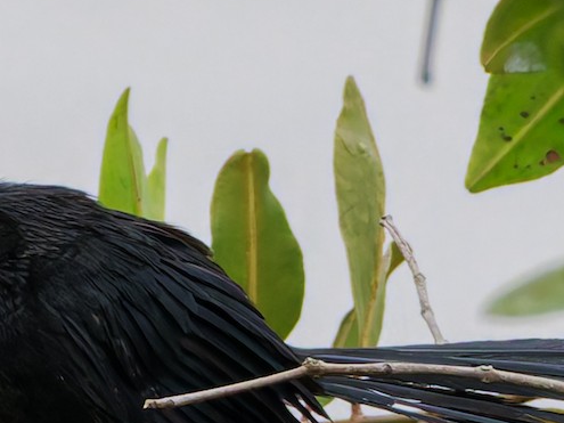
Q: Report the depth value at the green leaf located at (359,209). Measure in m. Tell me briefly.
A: Looks like 0.815 m.
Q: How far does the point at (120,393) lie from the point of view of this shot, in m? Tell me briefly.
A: About 0.802 m.
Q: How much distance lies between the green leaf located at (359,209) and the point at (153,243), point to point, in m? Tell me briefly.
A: roughly 0.089 m
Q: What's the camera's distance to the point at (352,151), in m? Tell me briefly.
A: Approximately 0.820 m.
